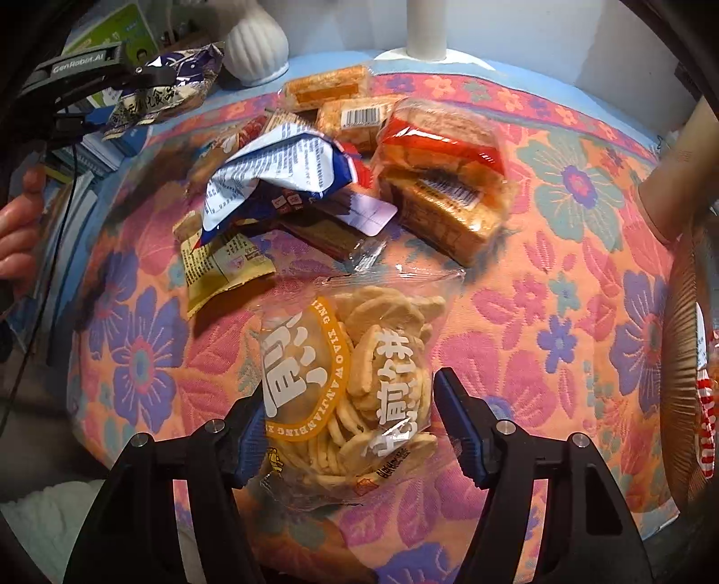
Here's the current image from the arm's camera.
Prompt: Which has the larger depth value, the crumpled blue-and-white wrapper at (x=278, y=166) or the surface at (x=176, y=369)?
Response: the surface at (x=176, y=369)

Prompt: Which has the larger depth value, the yellow packet at (x=224, y=265) or the surface at (x=310, y=361)?
Response: the yellow packet at (x=224, y=265)

Prompt: Which has the larger depth value, the surface at (x=226, y=199) or the surface at (x=209, y=175)?
Response: the surface at (x=209, y=175)

Prompt: Which has the larger depth value, the surface at (x=158, y=203) or the surface at (x=233, y=375)?
Response: the surface at (x=158, y=203)

Prompt: 7.4 centimeters: is the surface at (x=574, y=285) farther than that from the camera? Write 1 for yes and 0 for no.
Response: 1

Prompt: distance the yellow packet at (x=224, y=265) and the surface at (x=226, y=199)
Answer in centimeters.
Response: 5.0 centimeters

Prompt: How far are the crumpled blue-and-white wrapper at (x=278, y=166) and the surface at (x=209, y=175) from each other? Answer in centimeters.
Response: 11.9 centimeters

